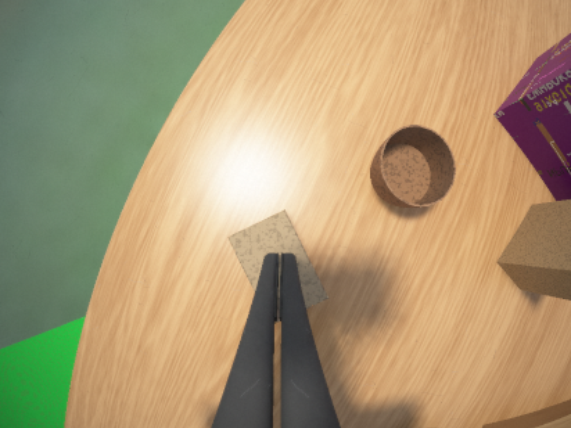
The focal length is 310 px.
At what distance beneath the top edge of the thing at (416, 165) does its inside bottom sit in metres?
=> 0.027
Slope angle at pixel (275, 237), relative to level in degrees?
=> 0
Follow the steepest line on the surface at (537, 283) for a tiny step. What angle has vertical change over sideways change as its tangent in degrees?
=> 90
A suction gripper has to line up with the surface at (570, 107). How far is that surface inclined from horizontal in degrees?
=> 90
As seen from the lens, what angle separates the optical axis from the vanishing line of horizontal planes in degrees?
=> 87
